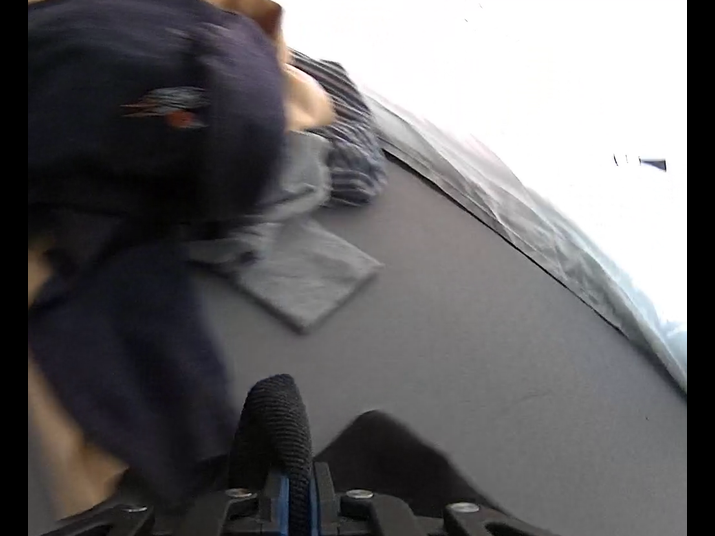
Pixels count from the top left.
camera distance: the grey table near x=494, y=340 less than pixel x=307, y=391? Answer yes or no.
No.
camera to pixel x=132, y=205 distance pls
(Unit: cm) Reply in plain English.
Approximately 28.8 centimeters.
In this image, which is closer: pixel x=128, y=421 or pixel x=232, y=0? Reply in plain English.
Going with pixel x=128, y=421.
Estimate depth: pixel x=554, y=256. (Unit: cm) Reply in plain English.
Approximately 45.9 centimeters.
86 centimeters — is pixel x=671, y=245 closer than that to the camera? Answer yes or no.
Yes.
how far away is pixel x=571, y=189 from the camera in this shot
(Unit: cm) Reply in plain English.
The depth is 42.4 centimeters.
